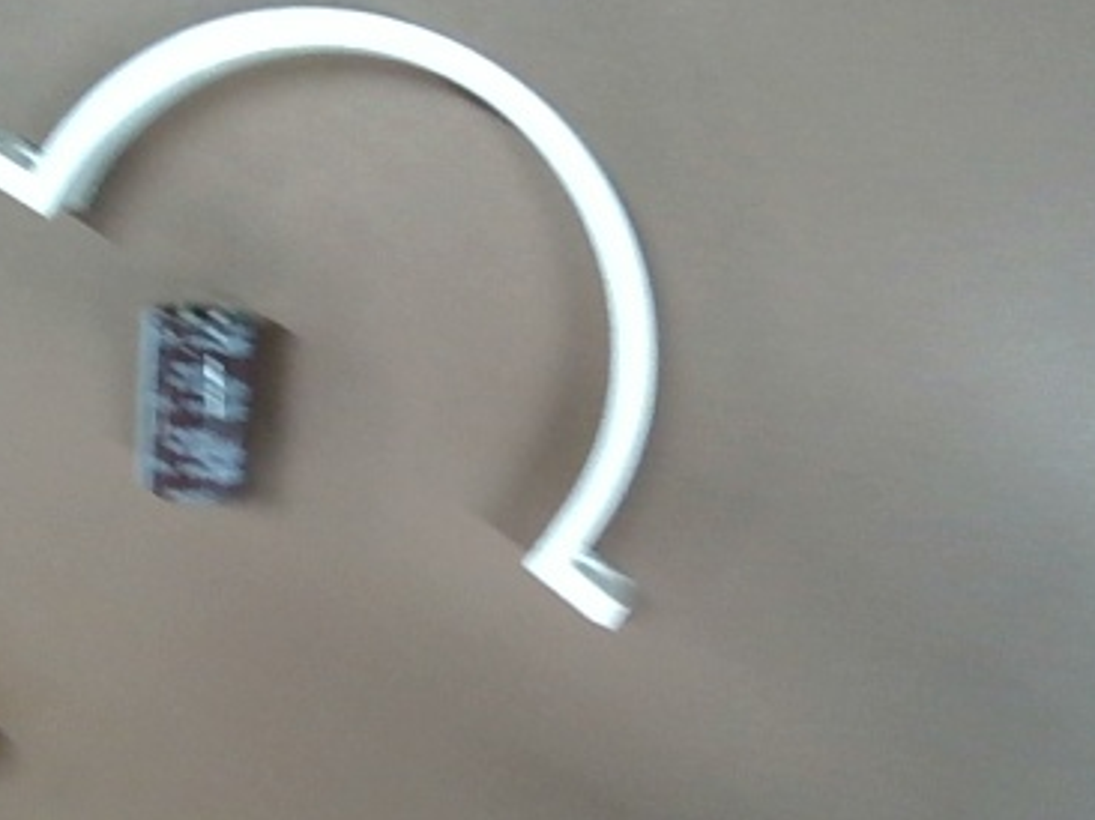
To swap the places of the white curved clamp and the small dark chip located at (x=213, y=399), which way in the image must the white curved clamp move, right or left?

left

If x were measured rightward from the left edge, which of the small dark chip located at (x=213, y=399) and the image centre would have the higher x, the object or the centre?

the centre

